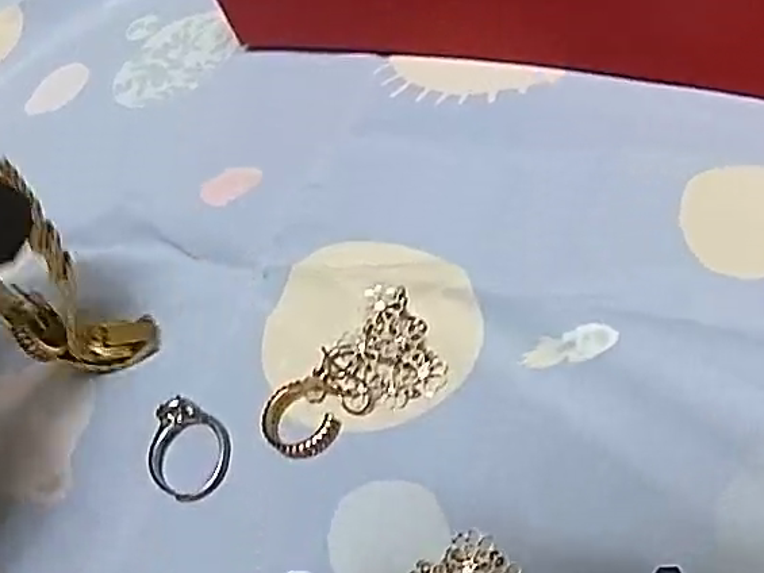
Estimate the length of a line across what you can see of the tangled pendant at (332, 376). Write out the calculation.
Real size: about 4.1 cm
Edge pixels: (262, 414), (425, 328)
Apparent size = sqrt((425 - 262)^2 + (414 - 328)^2) = 184 px
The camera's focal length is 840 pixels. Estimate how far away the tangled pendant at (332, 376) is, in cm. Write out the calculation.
Depth = focal length * real size / apparent size = 840 * 4.1 / 184 = 18.7 cm
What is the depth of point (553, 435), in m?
0.163
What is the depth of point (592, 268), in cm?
18.2
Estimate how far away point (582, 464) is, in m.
0.159
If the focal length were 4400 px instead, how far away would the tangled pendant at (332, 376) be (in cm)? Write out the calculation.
Depth = focal length * real size / apparent size = 4400 * 4.1 / 184 = 98.0 cm
